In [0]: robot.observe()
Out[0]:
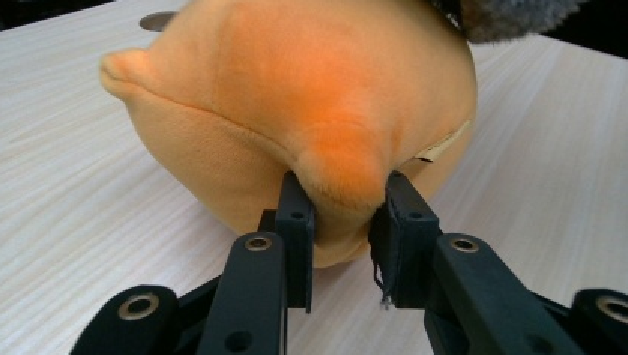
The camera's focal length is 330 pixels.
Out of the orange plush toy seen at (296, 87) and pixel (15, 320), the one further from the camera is pixel (15, 320).
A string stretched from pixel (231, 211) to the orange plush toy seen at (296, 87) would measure five centimetres.
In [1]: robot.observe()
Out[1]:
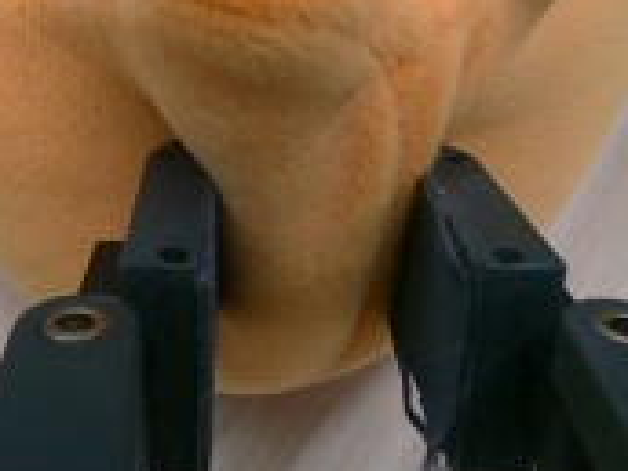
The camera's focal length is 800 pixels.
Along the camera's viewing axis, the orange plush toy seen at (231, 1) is seven centimetres out.
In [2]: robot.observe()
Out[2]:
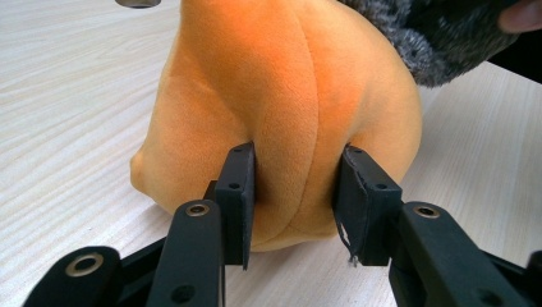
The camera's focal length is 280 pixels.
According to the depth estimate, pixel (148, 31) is twenty-eight centimetres from the camera.
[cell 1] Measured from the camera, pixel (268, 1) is seven centimetres away.
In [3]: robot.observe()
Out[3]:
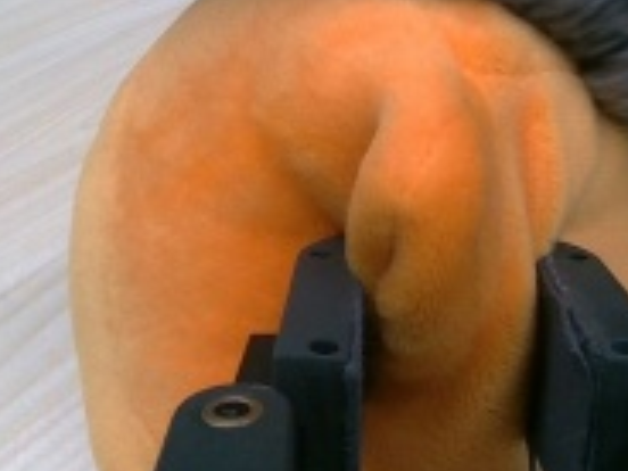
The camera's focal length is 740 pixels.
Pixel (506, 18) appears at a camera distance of eleven centimetres.
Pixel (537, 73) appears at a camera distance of eleven centimetres.
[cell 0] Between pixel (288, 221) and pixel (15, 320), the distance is fourteen centimetres.
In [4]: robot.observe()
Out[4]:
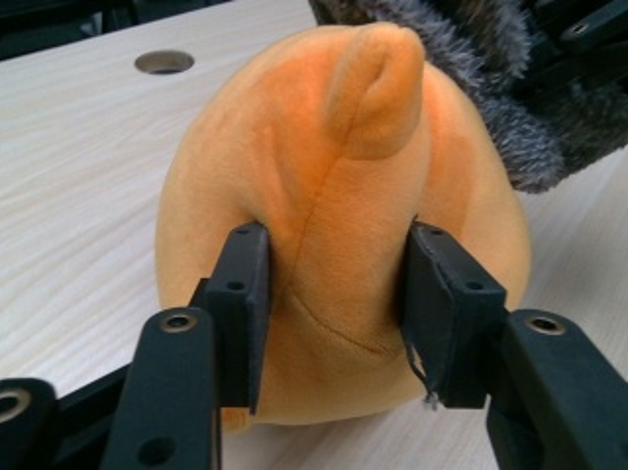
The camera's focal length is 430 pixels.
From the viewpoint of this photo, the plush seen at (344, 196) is eleven centimetres away.
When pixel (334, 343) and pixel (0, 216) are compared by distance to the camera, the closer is pixel (334, 343).
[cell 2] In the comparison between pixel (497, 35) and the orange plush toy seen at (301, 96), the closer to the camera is the orange plush toy seen at (301, 96).
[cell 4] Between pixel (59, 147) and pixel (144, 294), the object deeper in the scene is pixel (59, 147).
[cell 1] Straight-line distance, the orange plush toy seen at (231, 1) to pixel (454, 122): four centimetres.
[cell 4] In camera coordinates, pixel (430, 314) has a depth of eight centimetres.
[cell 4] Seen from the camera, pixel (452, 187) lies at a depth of eleven centimetres.
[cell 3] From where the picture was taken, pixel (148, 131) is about eleven centimetres away.
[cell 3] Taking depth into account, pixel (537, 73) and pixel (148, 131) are six centimetres apart.
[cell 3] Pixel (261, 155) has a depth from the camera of ten centimetres.
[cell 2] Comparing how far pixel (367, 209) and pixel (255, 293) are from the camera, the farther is pixel (255, 293).
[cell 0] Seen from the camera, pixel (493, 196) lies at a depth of nineteen centimetres.
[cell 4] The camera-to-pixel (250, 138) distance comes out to ten centimetres.
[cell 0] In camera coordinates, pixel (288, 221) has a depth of eight centimetres.
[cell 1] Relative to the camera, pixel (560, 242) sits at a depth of seventeen centimetres.
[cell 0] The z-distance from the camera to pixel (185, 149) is eleven centimetres.
